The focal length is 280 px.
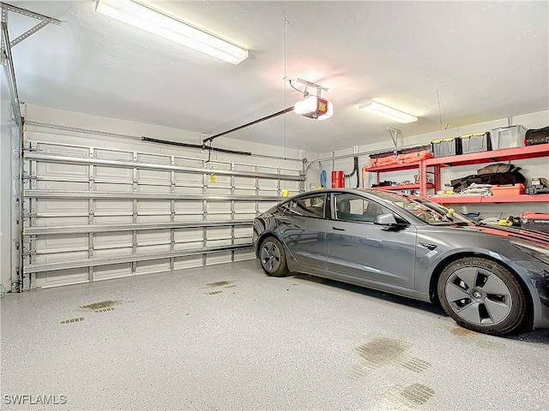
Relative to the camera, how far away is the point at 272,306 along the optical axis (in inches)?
121

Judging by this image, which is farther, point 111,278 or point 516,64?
point 111,278

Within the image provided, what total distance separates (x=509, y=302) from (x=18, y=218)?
5447mm

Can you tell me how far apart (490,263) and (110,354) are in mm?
3069

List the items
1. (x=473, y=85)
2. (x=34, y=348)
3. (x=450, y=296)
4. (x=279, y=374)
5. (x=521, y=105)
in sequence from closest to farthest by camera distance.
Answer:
(x=279, y=374)
(x=34, y=348)
(x=450, y=296)
(x=473, y=85)
(x=521, y=105)

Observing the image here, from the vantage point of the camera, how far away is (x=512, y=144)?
159 inches

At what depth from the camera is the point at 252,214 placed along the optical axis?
6.17 metres

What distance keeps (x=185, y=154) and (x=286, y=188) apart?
2.51 meters

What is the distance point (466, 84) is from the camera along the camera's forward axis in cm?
334

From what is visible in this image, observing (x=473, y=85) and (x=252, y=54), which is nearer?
(x=252, y=54)

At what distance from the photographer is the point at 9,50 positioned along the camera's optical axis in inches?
93.7

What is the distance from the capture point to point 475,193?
435cm

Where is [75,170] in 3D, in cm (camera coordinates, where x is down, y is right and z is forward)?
(-52, -297, 423)

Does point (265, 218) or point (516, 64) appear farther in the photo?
point (265, 218)

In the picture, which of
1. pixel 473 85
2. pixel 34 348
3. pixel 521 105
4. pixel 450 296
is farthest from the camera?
pixel 521 105

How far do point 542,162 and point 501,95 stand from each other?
4.65ft

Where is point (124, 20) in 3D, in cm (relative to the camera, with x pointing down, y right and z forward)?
(-137, -110, 209)

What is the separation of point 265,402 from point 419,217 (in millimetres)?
2353

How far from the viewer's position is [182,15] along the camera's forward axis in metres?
2.17

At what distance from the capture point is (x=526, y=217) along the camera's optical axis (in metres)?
3.92

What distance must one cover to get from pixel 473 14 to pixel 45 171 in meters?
5.20

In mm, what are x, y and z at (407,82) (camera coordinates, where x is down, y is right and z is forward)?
(-1443, 1554, 3318)

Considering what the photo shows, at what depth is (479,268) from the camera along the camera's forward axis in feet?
7.95
